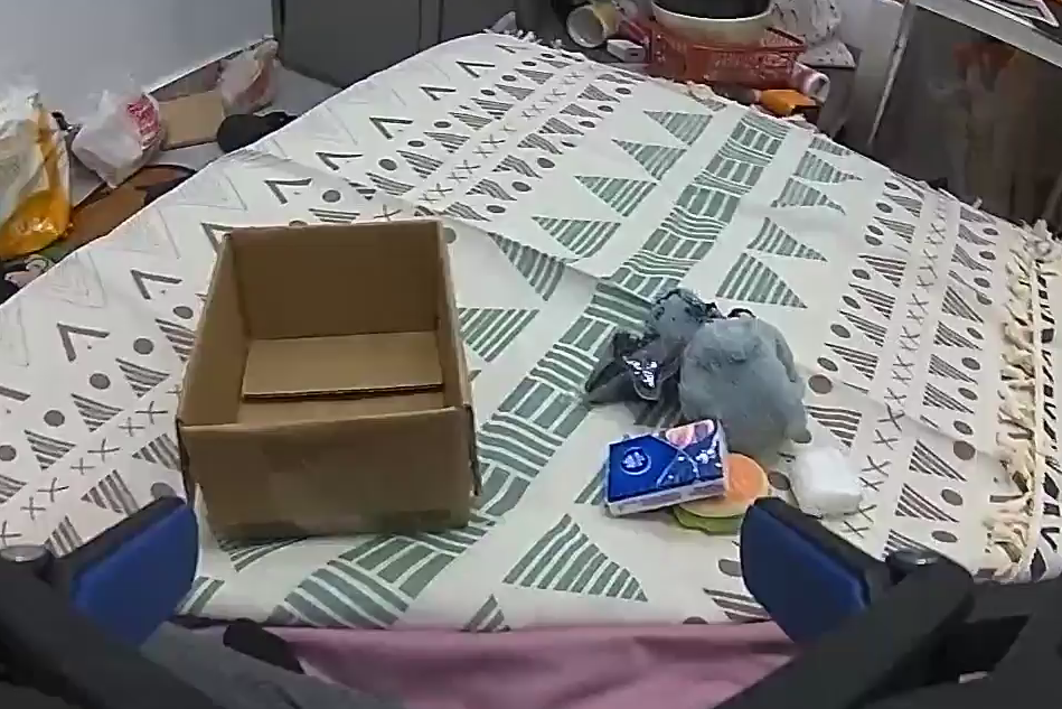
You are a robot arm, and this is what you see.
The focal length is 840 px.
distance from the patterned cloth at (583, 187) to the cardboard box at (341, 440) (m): 0.44
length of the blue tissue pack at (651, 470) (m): 0.07
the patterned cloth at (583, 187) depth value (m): 0.77
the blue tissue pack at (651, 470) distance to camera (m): 0.47
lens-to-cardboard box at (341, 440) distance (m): 0.41
